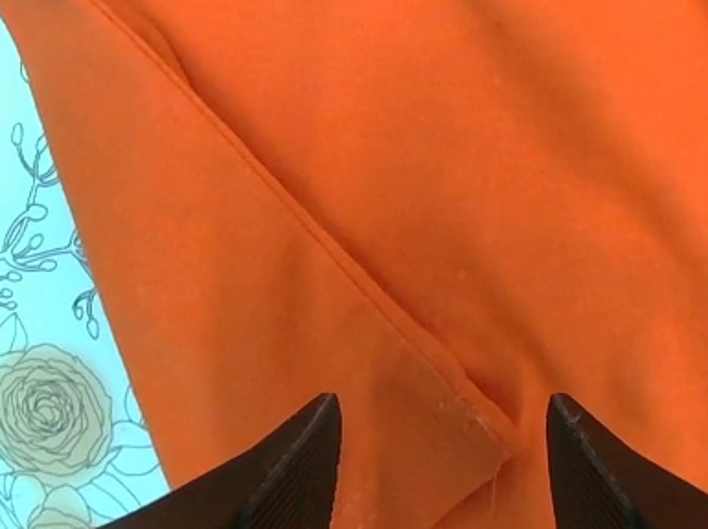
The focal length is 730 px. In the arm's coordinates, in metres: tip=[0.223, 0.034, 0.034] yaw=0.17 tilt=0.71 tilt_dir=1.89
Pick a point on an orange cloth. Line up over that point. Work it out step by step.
Orange cloth: at (444, 146)
Where the gripper would land: (451, 382)
Offset right in the image ~ -0.002 m
Offset up in the image ~ 0.053 m
Image right, in the arm's axes = (cos(yaw), sin(yaw)) = (cos(0.17), sin(0.17)) = (0.986, 0.169)
Image up, in the arm's axes = (-sin(yaw), cos(yaw)) = (-0.169, 0.986)
Move = offset right * image right + offset up * image up = -0.002 * (0.986, 0.169) + 0.053 * (-0.169, 0.986) = (-0.011, 0.052) m
New position = tip + move = (0.223, 0.034) + (-0.011, 0.052) = (0.212, 0.086) m
Distance to move = sqrt((-0.011)**2 + 0.052**2) = 0.053 m
Lined up before moving (within 0.02 m)? 0.053 >= 0.02, so no
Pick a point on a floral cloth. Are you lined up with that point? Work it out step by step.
Floral cloth: at (2, 439)
Where the gripper would land: (451, 382)
Offset right in the image ~ -0.125 m
Offset up in the image ~ -0.023 m
Image right, in the arm's axes = (cos(yaw), sin(yaw)) = (cos(0.17), sin(0.17)) = (0.986, 0.169)
Image up, in the arm's axes = (-sin(yaw), cos(yaw)) = (-0.169, 0.986)
Move = offset right * image right + offset up * image up = -0.125 * (0.986, 0.169) + (-0.023) * (-0.169, 0.986) = (-0.119, -0.044) m
New position = tip + move = (0.223, 0.034) + (-0.119, -0.044) = (0.104, -0.010) m
Distance to move = sqrt((-0.119)**2 + (-0.044)**2) = 0.127 m
Lined up (within 0.02 m)? 0.127 >= 0.02, so no
